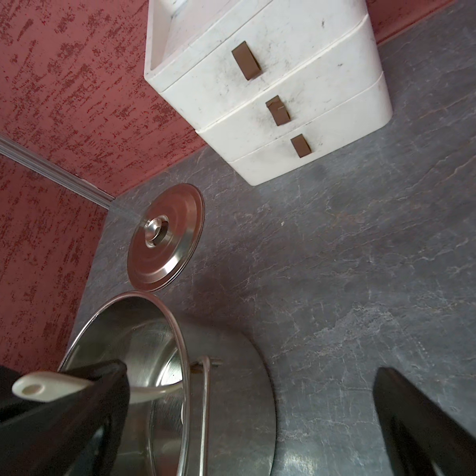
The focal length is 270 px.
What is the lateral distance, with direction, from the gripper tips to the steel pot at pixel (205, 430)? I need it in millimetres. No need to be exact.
32 millimetres to the left
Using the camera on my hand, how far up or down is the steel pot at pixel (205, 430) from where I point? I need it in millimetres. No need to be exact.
122 millimetres down
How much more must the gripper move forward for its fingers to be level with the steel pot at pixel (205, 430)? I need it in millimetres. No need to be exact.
53 millimetres
